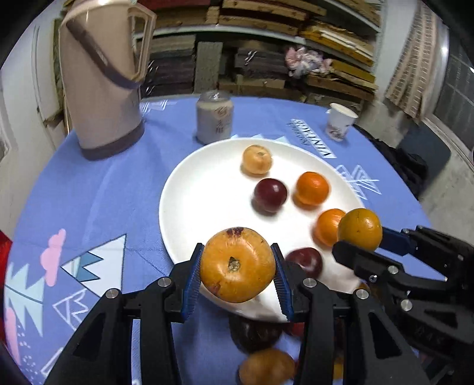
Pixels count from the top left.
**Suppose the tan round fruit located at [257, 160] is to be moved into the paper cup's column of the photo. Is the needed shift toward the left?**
No

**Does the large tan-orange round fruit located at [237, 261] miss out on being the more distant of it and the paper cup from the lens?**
Yes

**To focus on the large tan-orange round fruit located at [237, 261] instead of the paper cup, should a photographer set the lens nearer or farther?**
Nearer

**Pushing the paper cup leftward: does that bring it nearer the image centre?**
Yes

